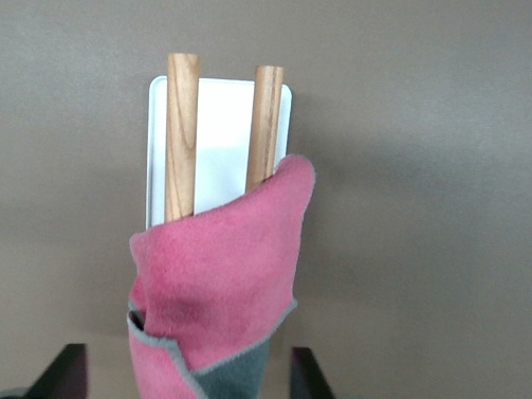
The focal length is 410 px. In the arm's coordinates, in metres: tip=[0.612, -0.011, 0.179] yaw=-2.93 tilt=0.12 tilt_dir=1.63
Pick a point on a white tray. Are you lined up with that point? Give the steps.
White tray: at (225, 100)
Spot straight below the gripper: (195, 319)
Error right in the picture ≈ 0.019 m
Error up in the picture ≈ 0.118 m
Picture right, in the arm's axes = (cos(yaw), sin(yaw)) = (cos(-2.93), sin(-2.93)) = (-0.978, -0.210)
Picture up, in the arm's axes = (-sin(yaw), cos(yaw)) = (0.210, -0.978)
Move = error right × picture right + error up × picture up = 0.019 × (-0.978, -0.210) + 0.118 × (0.210, -0.978) = (0.006, -0.119) m
New position = tip + move = (0.612, -0.011) + (0.006, -0.119) = (0.618, -0.130) m
Length of the move = √(0.006² + (-0.119)²) = 0.119 m
Lined up (within 0.02 m)? 0.119 ≥ 0.02, so no
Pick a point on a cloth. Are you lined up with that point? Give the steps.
Cloth: at (212, 293)
Spot straight below the gripper: (195, 319)
Error right in the picture ≈ 0.009 m
Error up in the picture ≈ 0.011 m
Picture right, in the arm's axes = (cos(yaw), sin(yaw)) = (cos(-2.93), sin(-2.93)) = (-0.978, -0.210)
Picture up, in the arm's axes = (-sin(yaw), cos(yaw)) = (0.210, -0.978)
Move = error right × picture right + error up × picture up = 0.009 × (-0.978, -0.210) + 0.011 × (0.210, -0.978) = (-0.006, -0.013) m
New position = tip + move = (0.612, -0.011) + (-0.006, -0.013) = (0.606, -0.024) m
Length of the move = √((-0.006)² + (-0.013)²) = 0.014 m
Lined up (within 0.02 m)? 0.014 < 0.02, so yes
